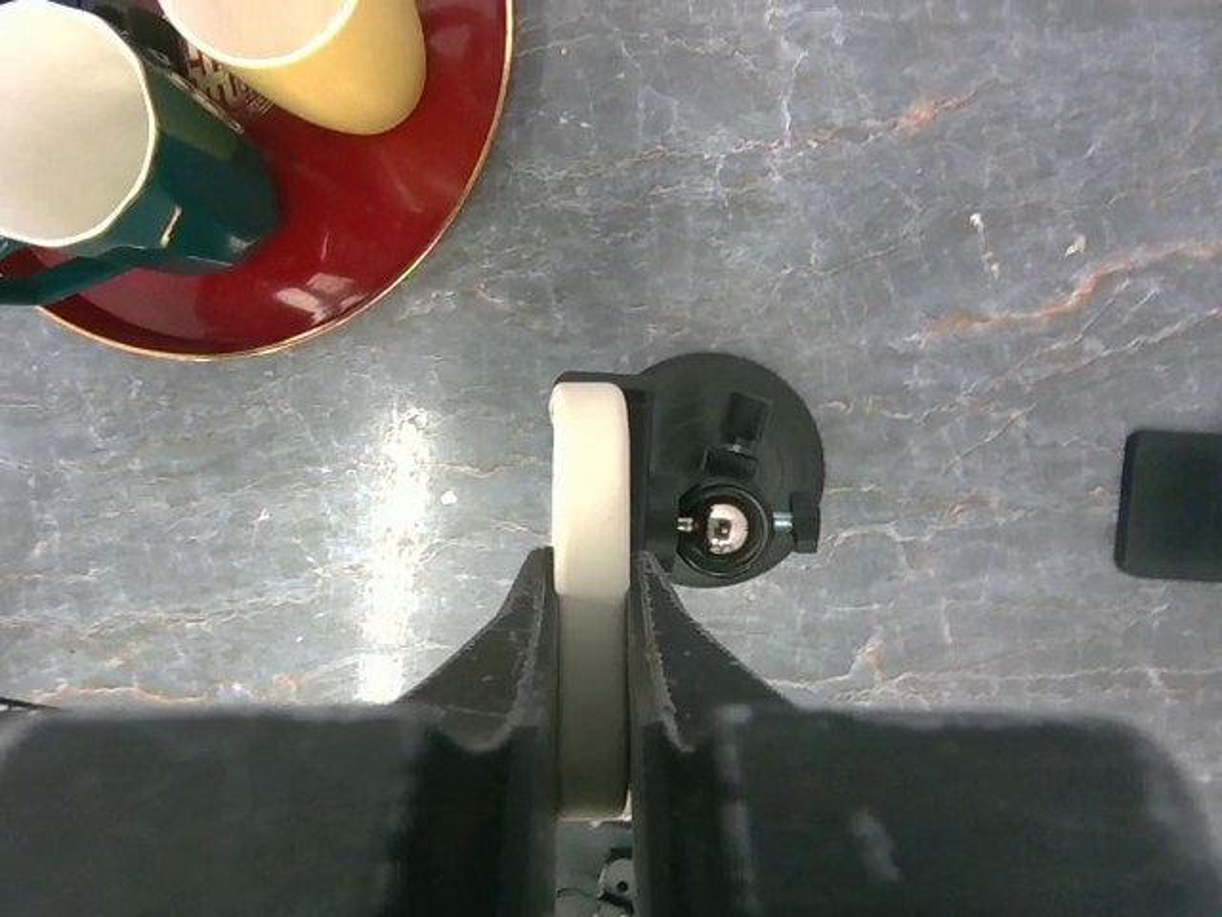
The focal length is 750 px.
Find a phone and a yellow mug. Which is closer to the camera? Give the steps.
Phone: pixel (1169, 533), depth ≈ 34.6 cm
Yellow mug: pixel (337, 62), depth ≈ 27.5 cm
Compare the depths: 27.5 < 34.6
Closer to the camera: yellow mug
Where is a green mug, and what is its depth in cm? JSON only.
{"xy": [128, 172], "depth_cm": 25.9}
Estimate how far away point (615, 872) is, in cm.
37.8
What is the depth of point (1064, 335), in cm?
35.1
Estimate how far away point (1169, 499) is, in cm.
34.5
